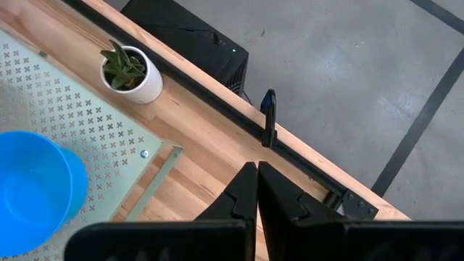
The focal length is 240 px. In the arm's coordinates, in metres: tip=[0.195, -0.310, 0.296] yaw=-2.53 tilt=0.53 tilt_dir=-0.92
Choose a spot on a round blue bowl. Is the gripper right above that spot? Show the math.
Round blue bowl: at (42, 170)
Spot straight below the gripper: (246, 171)
Error right in the image ≈ -0.241 m
Error up in the image ≈ 0.000 m
Image right, in the arm's axes = (cos(yaw), sin(yaw)) = (cos(-2.53), sin(-2.53)) = (-0.819, -0.574)
Image up, in the arm's axes = (-sin(yaw), cos(yaw)) = (0.574, -0.819)
Move = error right · image right + error up · image up = -0.241 · (-0.819, -0.574) + 0.000 · (0.574, -0.819) = (0.197, 0.138) m
New position = tip + move = (0.195, -0.310) + (0.197, 0.138) = (0.392, -0.172) m
Length of the move = √(0.197² + 0.138²) = 0.241 m
Lined up (within 0.02 m)? 0.241 ≥ 0.02, so no
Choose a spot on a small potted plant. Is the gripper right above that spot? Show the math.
Small potted plant: at (129, 72)
Spot straight below the gripper: (246, 171)
Error right in the image ≈ -0.177 m
Error up in the image ≈ 0.145 m
Image right, in the arm's axes = (cos(yaw), sin(yaw)) = (cos(-2.53), sin(-2.53)) = (-0.819, -0.574)
Image up, in the arm's axes = (-sin(yaw), cos(yaw)) = (0.574, -0.819)
Move = error right · image right + error up · image up = -0.177 · (-0.819, -0.574) + 0.145 · (0.574, -0.819) = (0.228, -0.017) m
New position = tip + move = (0.195, -0.310) + (0.228, -0.017) = (0.423, -0.327) m
Length of the move = √(0.228² + (-0.017)²) = 0.229 m
Lined up (within 0.02 m)? 0.229 ≥ 0.02, so no
